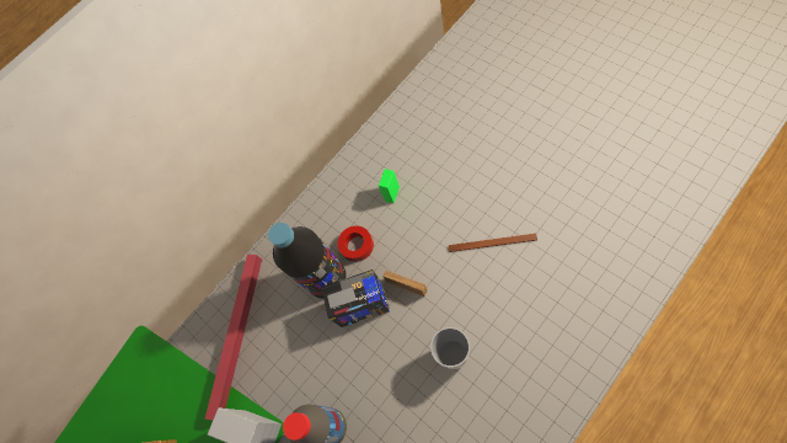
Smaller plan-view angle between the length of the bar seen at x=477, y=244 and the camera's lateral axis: 5 deg
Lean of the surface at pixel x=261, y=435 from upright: 0 deg
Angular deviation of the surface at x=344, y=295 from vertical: 90 deg
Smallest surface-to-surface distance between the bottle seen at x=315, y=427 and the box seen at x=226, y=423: 5 cm
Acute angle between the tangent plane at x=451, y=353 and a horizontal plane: 0 deg
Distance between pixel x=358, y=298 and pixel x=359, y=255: 10 cm
